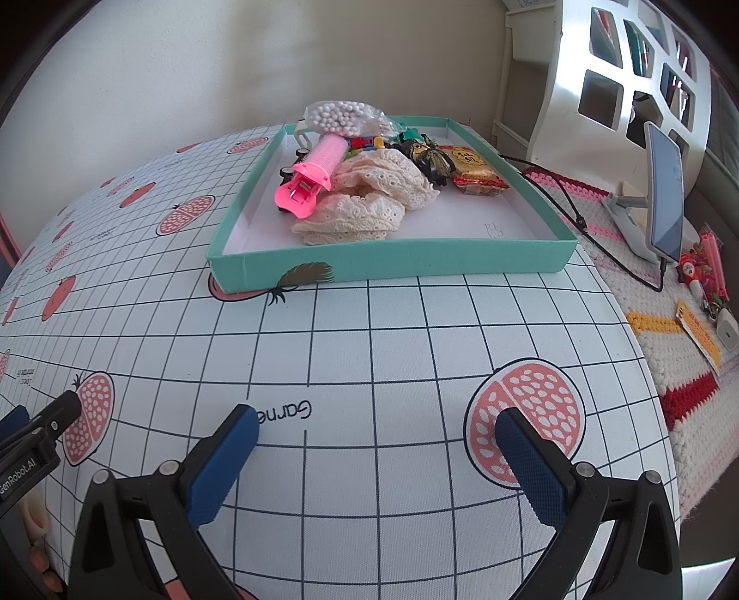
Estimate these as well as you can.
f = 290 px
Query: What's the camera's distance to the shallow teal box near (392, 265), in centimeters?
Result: Close to 15.1 centimeters.
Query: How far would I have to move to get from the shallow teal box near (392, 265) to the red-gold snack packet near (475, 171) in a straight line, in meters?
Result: I get 0.135 meters.
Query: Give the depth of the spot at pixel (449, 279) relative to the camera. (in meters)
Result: The spot at pixel (449, 279) sits about 0.163 meters away.
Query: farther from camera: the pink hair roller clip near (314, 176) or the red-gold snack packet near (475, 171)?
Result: The red-gold snack packet sits farther back.
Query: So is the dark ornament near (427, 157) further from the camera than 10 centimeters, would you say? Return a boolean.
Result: True
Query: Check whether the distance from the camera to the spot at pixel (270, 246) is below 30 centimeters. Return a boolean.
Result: True
